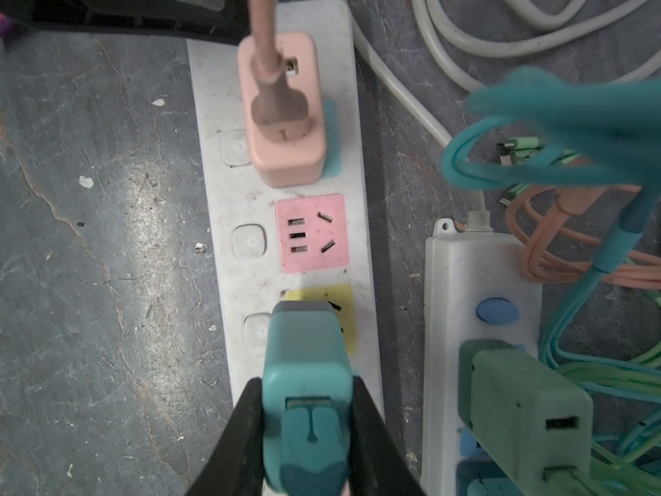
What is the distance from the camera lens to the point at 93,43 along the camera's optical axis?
14.2 cm

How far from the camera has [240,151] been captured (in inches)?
5.17

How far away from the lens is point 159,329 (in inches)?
6.41

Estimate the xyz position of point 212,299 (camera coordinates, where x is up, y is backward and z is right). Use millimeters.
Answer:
(-29, -166, -72)

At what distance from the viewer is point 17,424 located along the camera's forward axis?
157 millimetres

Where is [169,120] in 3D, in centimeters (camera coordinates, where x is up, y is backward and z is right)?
(6.8, -15.2, -9.2)

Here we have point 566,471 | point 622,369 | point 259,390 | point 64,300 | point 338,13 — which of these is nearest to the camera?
point 259,390

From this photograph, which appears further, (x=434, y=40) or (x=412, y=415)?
(x=412, y=415)

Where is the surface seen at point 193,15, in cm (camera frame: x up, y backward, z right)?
(8.2, -10.0, -5.2)

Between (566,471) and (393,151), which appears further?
(393,151)

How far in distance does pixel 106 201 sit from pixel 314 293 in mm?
129

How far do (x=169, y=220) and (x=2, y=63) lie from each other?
11.8 centimetres

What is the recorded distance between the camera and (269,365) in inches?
3.21

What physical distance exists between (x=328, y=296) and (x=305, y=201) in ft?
0.151

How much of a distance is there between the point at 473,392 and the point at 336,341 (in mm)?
90

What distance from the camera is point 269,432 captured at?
0.080 meters

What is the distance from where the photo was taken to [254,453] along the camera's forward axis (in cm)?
7.5

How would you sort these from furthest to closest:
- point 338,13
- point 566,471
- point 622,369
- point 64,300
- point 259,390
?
point 622,369 > point 64,300 > point 338,13 > point 566,471 > point 259,390

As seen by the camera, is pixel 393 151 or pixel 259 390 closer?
pixel 259 390

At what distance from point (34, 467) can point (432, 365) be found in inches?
9.77

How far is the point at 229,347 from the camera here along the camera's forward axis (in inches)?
5.53

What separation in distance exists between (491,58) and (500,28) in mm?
17

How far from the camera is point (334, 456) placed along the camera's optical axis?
0.072m
